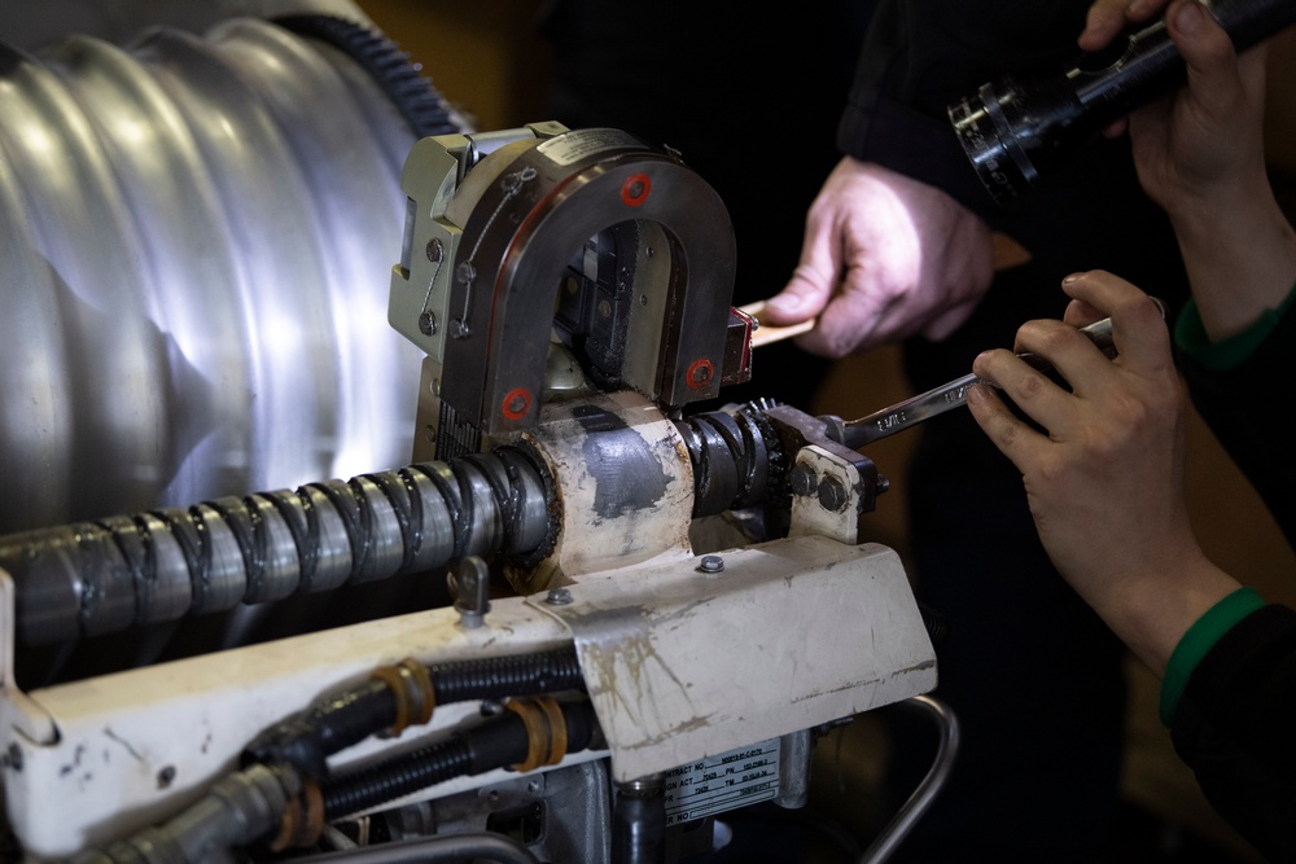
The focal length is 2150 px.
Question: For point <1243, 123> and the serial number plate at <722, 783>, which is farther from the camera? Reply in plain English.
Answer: Ranking point <1243, 123> and the serial number plate at <722, 783> by depth, the farther comes out as point <1243, 123>.

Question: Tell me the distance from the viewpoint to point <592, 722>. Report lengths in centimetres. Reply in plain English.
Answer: From the lens, point <592, 722> is about 95.3 centimetres away.

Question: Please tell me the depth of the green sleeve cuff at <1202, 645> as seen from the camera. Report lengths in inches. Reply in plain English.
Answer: From the viewpoint of this photo, the green sleeve cuff at <1202, 645> is 42.9 inches away.

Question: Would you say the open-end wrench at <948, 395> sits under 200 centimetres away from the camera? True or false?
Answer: True

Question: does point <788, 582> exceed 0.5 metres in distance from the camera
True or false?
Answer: True

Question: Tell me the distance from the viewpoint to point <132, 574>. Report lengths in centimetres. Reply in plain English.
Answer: Point <132, 574> has a depth from the camera of 92.5 centimetres.

